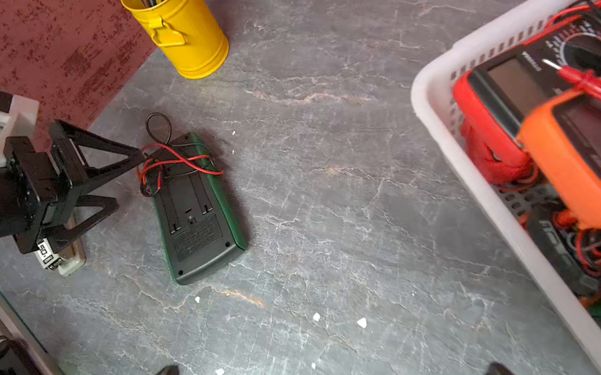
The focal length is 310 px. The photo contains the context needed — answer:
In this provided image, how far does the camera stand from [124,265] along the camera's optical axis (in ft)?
1.36

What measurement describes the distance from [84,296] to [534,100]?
526 millimetres

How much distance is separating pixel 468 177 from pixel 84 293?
463 millimetres

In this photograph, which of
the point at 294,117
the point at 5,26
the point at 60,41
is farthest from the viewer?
the point at 60,41

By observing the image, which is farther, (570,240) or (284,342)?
(284,342)

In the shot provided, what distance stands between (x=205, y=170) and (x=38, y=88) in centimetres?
33.9

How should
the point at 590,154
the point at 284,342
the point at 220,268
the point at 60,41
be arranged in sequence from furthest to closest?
the point at 60,41, the point at 220,268, the point at 284,342, the point at 590,154

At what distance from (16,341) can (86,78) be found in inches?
15.23

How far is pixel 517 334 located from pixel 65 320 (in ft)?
1.69

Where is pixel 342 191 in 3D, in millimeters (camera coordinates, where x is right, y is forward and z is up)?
(52, 371, -5)

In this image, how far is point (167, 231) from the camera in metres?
0.38

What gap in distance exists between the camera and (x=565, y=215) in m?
0.20

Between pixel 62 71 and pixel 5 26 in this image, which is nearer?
pixel 5 26

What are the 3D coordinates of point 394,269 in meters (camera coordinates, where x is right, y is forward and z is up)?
(0.101, 0.319, -0.082)

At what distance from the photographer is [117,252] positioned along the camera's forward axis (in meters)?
0.43

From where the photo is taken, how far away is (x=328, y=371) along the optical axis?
0.30 m

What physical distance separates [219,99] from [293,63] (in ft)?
0.39

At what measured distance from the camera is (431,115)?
25.8 cm

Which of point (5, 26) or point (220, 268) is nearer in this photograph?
point (220, 268)

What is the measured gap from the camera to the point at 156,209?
394 millimetres

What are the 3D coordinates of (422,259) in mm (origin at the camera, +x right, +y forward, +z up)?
(130, 314, -71)

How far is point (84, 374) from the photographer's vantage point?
37.1cm

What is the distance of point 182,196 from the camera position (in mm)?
390
